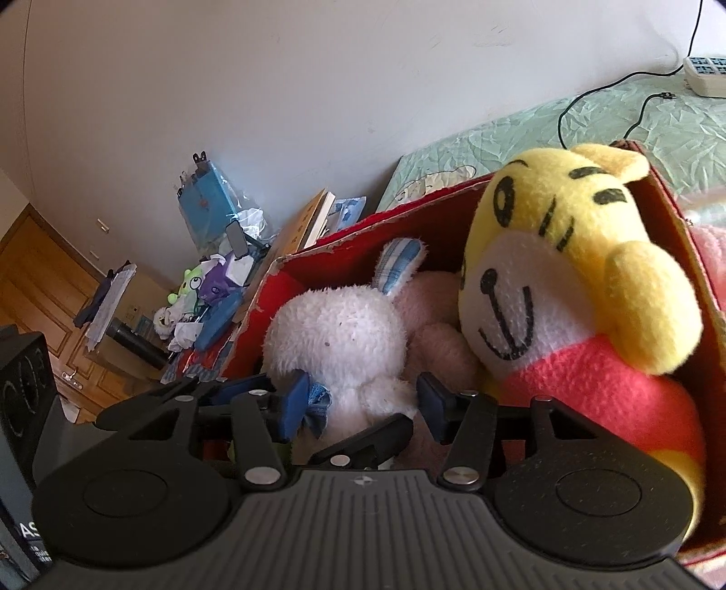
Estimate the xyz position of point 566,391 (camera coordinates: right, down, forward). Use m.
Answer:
(0.070, 0.034, 0.101)

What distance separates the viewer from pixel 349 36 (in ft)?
1.473

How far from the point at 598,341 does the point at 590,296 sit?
0.054 ft

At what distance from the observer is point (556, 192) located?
0.325 ft

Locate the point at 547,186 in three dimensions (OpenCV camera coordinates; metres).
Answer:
(0.063, -0.038, 0.103)

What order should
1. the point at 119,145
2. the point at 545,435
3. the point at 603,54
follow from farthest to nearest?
the point at 119,145 > the point at 603,54 > the point at 545,435

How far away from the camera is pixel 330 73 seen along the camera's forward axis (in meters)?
0.518

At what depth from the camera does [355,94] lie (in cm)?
54.5

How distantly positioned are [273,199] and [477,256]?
2.533 feet

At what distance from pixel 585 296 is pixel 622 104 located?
460 mm

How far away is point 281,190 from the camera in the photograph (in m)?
0.795

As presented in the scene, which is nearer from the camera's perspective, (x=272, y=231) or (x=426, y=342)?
(x=426, y=342)

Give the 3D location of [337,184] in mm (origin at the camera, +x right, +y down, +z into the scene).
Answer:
(-67, -246, 735)

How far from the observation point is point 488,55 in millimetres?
413

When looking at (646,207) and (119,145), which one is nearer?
(646,207)

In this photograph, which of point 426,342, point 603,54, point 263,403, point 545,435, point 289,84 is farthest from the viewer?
point 289,84

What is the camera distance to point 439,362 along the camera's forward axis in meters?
0.162

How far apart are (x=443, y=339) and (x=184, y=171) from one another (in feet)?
3.074

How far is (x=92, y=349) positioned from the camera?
33.88 inches

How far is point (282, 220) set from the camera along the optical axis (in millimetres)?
865

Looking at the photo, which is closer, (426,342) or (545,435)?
(545,435)

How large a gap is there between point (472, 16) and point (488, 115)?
18.4cm

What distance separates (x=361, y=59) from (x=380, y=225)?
0.437m
